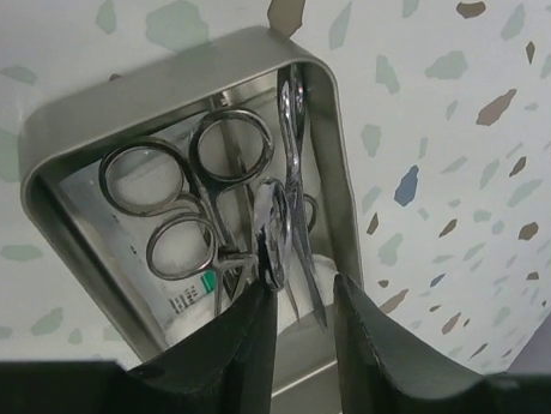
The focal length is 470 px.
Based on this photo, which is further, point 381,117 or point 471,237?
point 471,237

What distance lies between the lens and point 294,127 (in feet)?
0.476

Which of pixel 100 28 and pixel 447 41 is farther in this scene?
pixel 447 41

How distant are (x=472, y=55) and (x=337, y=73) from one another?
0.206 ft

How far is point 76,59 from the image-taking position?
5.15 inches

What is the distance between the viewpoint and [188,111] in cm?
13.9

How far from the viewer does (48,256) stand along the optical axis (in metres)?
0.160

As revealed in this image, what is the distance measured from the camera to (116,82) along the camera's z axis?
13.6 cm

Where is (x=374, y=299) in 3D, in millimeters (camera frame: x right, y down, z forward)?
(55, 51, 256)

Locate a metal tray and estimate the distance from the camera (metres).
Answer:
(156, 95), 0.123 metres

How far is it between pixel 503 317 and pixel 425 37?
25.7 cm

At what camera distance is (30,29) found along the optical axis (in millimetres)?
123

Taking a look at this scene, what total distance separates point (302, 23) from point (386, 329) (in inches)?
3.96

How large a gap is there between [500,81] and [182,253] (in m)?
0.152

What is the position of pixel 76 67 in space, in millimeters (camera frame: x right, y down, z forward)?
(-53, -37, 132)

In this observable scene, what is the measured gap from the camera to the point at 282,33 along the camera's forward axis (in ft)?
0.491

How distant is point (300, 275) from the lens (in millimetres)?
198

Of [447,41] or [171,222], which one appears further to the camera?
[447,41]
